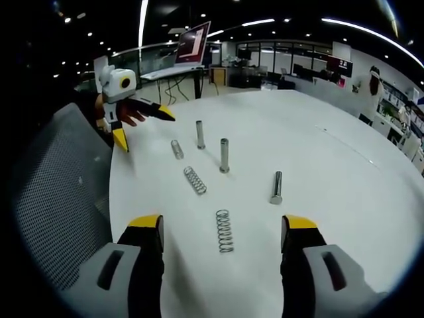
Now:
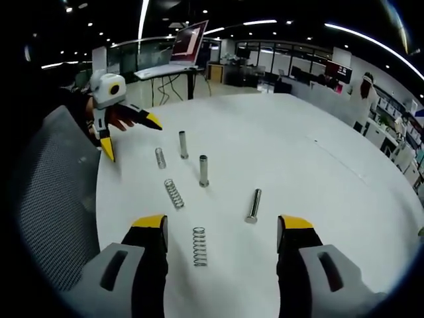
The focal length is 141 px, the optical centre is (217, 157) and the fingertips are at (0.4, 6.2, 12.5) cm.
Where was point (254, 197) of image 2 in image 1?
[275, 179]
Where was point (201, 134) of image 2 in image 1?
[213, 128]
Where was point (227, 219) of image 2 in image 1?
[251, 201]
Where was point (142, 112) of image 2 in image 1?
[154, 104]
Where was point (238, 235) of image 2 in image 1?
[262, 217]
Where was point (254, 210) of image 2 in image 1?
[278, 191]
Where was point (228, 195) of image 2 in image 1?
[249, 179]
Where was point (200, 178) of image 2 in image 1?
[220, 164]
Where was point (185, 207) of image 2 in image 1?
[208, 192]
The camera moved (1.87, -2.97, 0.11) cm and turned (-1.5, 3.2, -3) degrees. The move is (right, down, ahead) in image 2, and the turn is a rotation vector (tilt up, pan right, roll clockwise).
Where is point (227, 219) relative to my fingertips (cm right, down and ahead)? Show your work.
In image 1: (251, 201)
Lens distortion: too large to triangulate
Estimated depth ~ 18.4 cm
Right of the camera ~ 1.5 cm
Down from the camera ~ 8.7 cm
From the fingertips = (right, down, depth) - fingertips = (1.5, 8.7, 18.4) - (0.4, 6.2, 12.5) = (1.1, 2.5, 5.9) cm
Between the fingers? no
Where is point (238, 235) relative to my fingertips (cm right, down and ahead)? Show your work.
In image 1: (262, 217)
Lens distortion: too large to triangulate
Estimated depth ~ 16.5 cm
Right of the camera ~ 2.8 cm
Down from the camera ~ 10.3 cm
From the fingertips = (right, down, depth) - fingertips = (2.8, 10.3, 16.5) - (0.4, 6.2, 12.5) = (2.4, 4.1, 4.0) cm
Between the fingers? no
